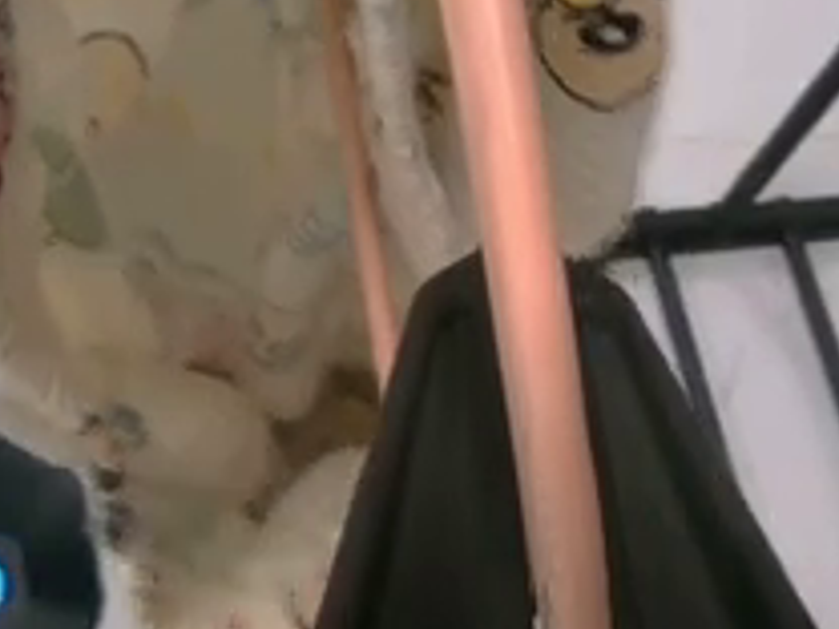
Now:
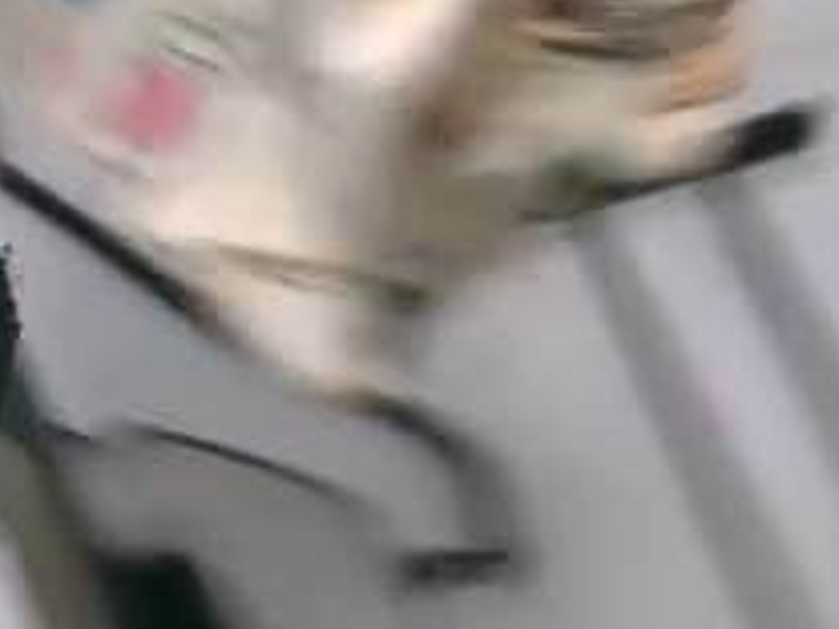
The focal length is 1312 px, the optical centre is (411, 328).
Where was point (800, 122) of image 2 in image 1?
out of view
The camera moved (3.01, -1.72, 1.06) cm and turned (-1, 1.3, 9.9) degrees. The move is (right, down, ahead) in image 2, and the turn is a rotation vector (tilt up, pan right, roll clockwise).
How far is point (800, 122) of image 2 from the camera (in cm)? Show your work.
Same point in image 1: out of view, so can't triangulate
Depth ≈ 128.2 cm
